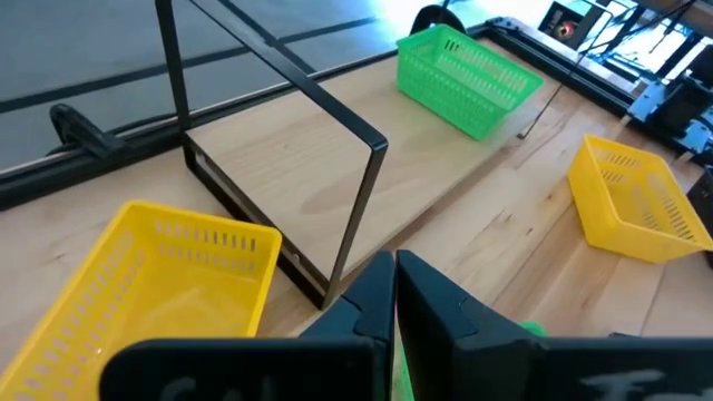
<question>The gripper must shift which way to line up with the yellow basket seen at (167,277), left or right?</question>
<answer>left</answer>
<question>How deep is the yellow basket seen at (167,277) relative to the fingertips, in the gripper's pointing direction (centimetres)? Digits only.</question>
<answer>14.7</answer>
